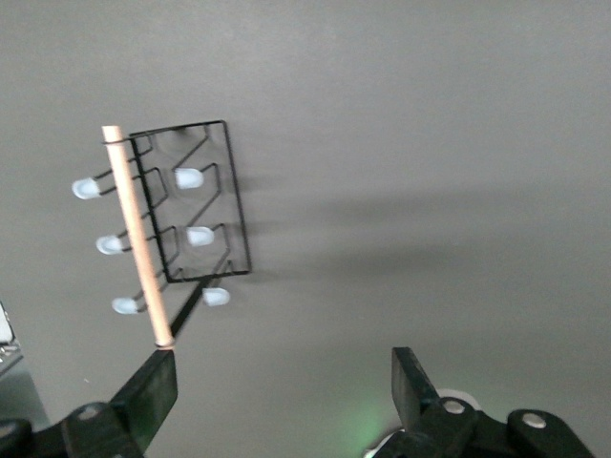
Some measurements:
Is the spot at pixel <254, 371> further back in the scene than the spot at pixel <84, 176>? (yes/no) Yes
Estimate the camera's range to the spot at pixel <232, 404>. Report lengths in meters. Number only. 0.644
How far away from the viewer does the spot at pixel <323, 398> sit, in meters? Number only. 0.636
